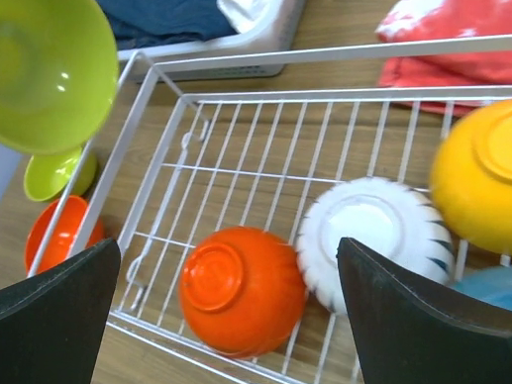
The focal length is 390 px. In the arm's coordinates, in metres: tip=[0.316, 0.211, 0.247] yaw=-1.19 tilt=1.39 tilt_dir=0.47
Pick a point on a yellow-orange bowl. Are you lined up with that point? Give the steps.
Yellow-orange bowl: pixel (493, 170)
Where the gripper would land if it went straight down: (357, 334)
Error right in the image ≈ 0.115 m
Error up in the image ≈ 0.070 m
Image right, in the arm's axes = (cos(yaw), sin(yaw)) = (cos(-1.19), sin(-1.19)) = (0.372, -0.928)
Image up, in the arm's axes = (-sin(yaw), cos(yaw)) = (0.928, 0.372)
Move = error right * image right + error up * image up = 0.115 * (0.372, -0.928) + 0.070 * (0.928, 0.372) = (0.108, -0.081) m
New position = tip + move = (0.316, 0.211) + (0.108, -0.081) = (0.424, 0.130) m
Length of the move = sqrt(0.108^2 + (-0.081)^2) = 0.135 m
Lined up (within 0.02 m)? 0.135 >= 0.02, so no
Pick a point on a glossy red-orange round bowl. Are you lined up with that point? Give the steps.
Glossy red-orange round bowl: pixel (241, 288)
Where the gripper would land if it went straight down: (357, 334)
Error right in the image ≈ -0.058 m
Error up in the image ≈ 0.022 m
Image right, in the arm's axes = (cos(yaw), sin(yaw)) = (cos(-1.19), sin(-1.19)) = (0.372, -0.928)
Image up, in the arm's axes = (-sin(yaw), cos(yaw)) = (0.928, 0.372)
Move = error right * image right + error up * image up = -0.058 * (0.372, -0.928) + 0.022 * (0.928, 0.372) = (-0.001, 0.062) m
New position = tip + move = (0.316, 0.211) + (-0.001, 0.062) = (0.315, 0.273) m
Length of the move = sqrt((-0.001)^2 + 0.062^2) = 0.062 m
Lined up (within 0.02 m)? 0.062 >= 0.02, so no
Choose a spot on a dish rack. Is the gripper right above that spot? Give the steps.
Dish rack: pixel (236, 157)
Where the gripper would land if it went straight down: (357, 334)
Error right in the image ≈ -0.111 m
Error up in the image ≈ 0.208 m
Image right, in the arm's axes = (cos(yaw), sin(yaw)) = (cos(-1.19), sin(-1.19)) = (0.372, -0.928)
Image up, in the arm's axes = (-sin(yaw), cos(yaw)) = (0.928, 0.372)
Move = error right * image right + error up * image up = -0.111 * (0.372, -0.928) + 0.208 * (0.928, 0.372) = (0.152, 0.180) m
New position = tip + move = (0.316, 0.211) + (0.152, 0.180) = (0.468, 0.391) m
Length of the move = sqrt(0.152^2 + 0.180^2) = 0.236 m
Lined up (within 0.02 m)? 0.236 >= 0.02, so no
